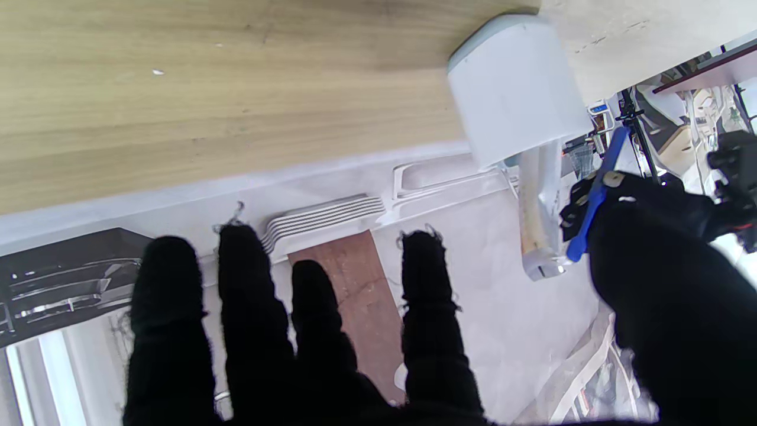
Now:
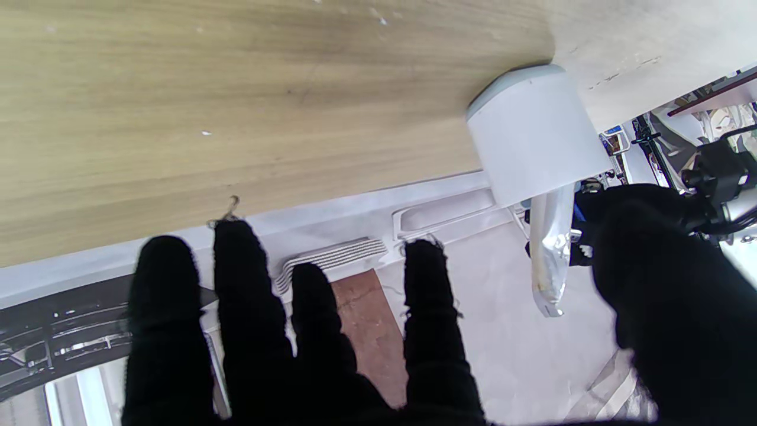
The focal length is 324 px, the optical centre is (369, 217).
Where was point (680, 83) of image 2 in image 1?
[668, 54]
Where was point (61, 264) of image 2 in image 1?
[18, 223]
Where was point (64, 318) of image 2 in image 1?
[24, 280]
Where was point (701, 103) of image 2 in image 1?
[686, 81]
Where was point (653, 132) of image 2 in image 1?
[637, 109]
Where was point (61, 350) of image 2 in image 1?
[22, 313]
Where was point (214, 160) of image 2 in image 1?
[172, 107]
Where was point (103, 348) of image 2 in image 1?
[66, 311]
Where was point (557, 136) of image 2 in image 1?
[537, 93]
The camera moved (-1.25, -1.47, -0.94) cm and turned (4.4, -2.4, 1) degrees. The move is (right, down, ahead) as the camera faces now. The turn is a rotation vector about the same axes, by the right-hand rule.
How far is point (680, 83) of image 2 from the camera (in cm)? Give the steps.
In image 1: (668, 54)
Lens distortion: small
Corrected for the turn = (668, 54) rotated by (-4.4, 2.4, -1) degrees = (680, 73)
Disparity in y = 73 - 83 = -10 px
Pixels from centre = 73 - 217 = -144 px
Depth = (focal length · move down - pixels from centre · move ahead) / disparity = (324 · (-1.47) - (-144) · (-0.94)) / (-10) = (-476.28 - 135.36) / (-10) = -611.64 / (-10) = 61.2 cm
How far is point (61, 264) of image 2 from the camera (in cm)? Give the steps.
In image 1: (18, 223)
Lens distortion: too large to triangulate
Estimated depth ≈ 38.5 cm
